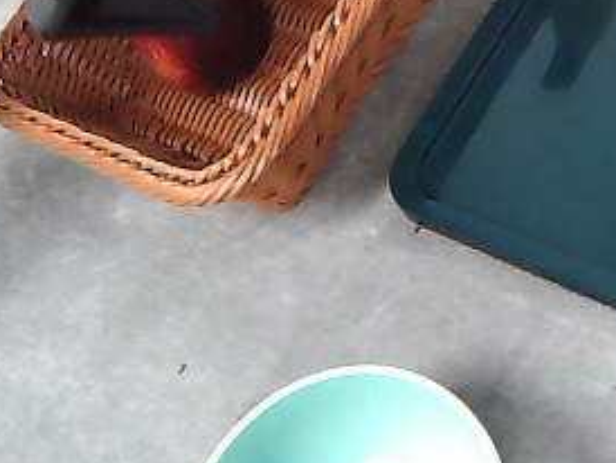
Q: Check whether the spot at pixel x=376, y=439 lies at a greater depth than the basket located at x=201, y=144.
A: No
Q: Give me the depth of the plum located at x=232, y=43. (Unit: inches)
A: 19.8 in
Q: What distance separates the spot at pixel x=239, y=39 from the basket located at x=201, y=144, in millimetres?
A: 54 mm
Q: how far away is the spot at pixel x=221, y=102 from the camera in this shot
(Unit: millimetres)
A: 522 mm
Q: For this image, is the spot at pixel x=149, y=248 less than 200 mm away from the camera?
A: No
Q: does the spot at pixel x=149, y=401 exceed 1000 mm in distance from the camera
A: No
